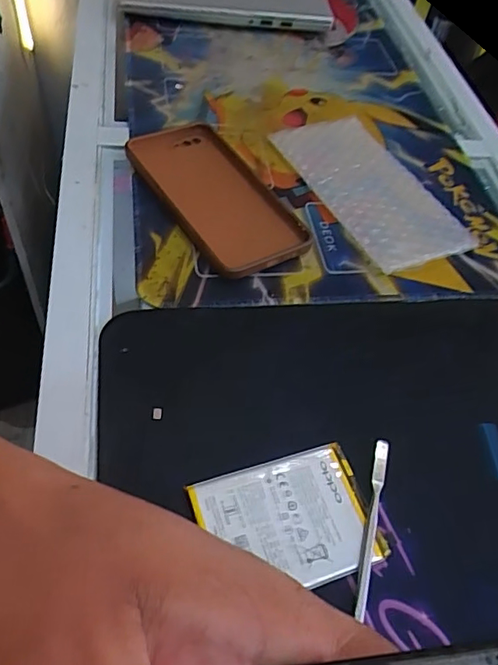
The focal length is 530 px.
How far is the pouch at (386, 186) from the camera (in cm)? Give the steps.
Edges: (270, 135), (477, 245)
Real span ≈ 18.6 cm
Apparent span = sqrt((477 - 270)^2 + (245 - 135)^2) = 234 px
Depth = focal length * real span / apparent span = 530 * 18.6 / 234 = 42.1 cm
